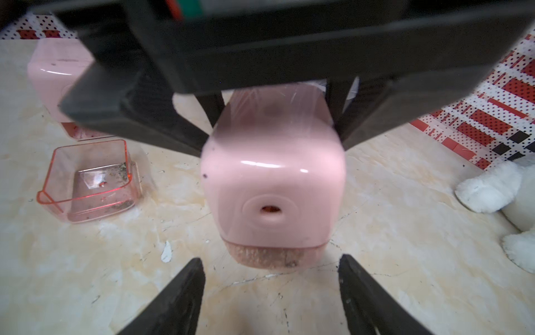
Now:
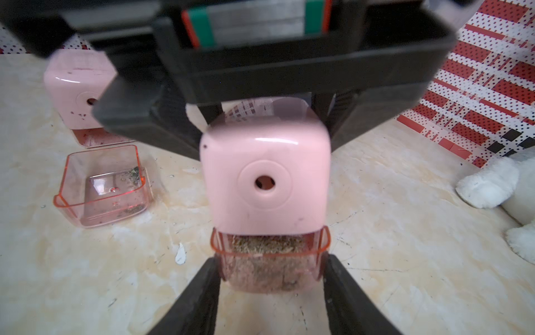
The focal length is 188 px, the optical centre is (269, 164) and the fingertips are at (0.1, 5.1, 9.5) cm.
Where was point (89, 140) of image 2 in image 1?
[80, 132]
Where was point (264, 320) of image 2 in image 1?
[247, 321]
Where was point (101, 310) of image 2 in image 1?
[84, 306]
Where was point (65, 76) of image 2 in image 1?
[49, 68]
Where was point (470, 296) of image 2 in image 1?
[459, 303]
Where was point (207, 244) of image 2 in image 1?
[194, 243]
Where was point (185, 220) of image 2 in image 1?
[173, 218]
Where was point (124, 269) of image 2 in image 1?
[109, 266]
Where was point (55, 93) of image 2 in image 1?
[39, 85]
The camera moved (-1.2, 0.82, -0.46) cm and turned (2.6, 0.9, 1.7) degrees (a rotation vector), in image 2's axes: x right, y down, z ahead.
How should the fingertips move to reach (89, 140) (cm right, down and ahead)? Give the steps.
Match in image 1: (80, 132)
Lens distortion: small
With the camera's turn undone = (80, 132) rotated by (-2.6, -0.9, -1.7) degrees = (74, 146)
Disparity in x = 74 - 89 = -15 px
Pixels from centre = 74 - 269 = -195 px
Depth = (focal length * move right - pixels from centre * move ahead) / disparity = (188 * (-1.2) - (-195) * (-0.46)) / (-15) = (-225.6 - 89.7) / (-15) = -315.3 / (-15) = 21.0 cm
Right of the camera = (x - centre x) * depth / focal length = (89 - 269) * 21.0 / 188 = -20.1 cm
Down from the camera = (y - centre y) * depth / focal length = (140 - 164) * 21.0 / 188 = -2.7 cm
Offset = (right, down, depth) - fingertips = (-20.1, -2.7, 21.0) - (0.1, 5.1, 9.5) = (-20.2, -7.8, 11.5) cm
If I closed now, would that point be between the fingertips? no
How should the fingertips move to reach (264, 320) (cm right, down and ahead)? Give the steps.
Match in image 1: (247, 321)
Lens distortion: small
With the camera's turn undone = (247, 321) rotated by (-2.6, -0.9, -1.7) degrees = (248, 337)
Disparity in y = 337 - 320 = 17 px
Pixels from centre = 337 - 164 = 173 px
Depth = (focal length * move down - pixels from centre * move ahead) / disparity = (188 * 0.82 - 173 * (-0.46)) / 17 = (154.16 - (-79.58)) / 17 = 233.74 / 17 = 13.7 cm
Right of the camera: about -0.4 cm
Down from the camera: about 10.6 cm
Offset = (right, down, depth) - fingertips = (-0.4, 10.6, 13.7) - (0.1, 5.1, 9.5) = (-0.5, 5.5, 4.2) cm
If I closed now, would that point be between the fingertips? no
